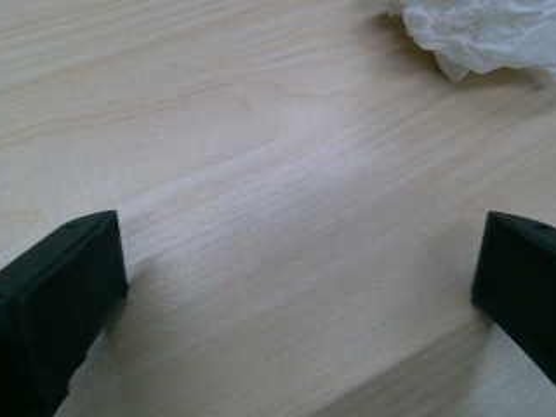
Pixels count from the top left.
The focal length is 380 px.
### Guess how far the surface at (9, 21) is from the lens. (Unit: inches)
5.5 inches

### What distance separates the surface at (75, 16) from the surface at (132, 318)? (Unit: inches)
4.7 inches

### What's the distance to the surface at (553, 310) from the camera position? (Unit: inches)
2.7 inches

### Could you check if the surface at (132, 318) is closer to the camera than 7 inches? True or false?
true

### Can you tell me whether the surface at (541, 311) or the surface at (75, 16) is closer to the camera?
the surface at (541, 311)

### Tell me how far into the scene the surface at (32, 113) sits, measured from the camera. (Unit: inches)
4.8 inches

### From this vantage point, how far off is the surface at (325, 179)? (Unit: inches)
4.4 inches

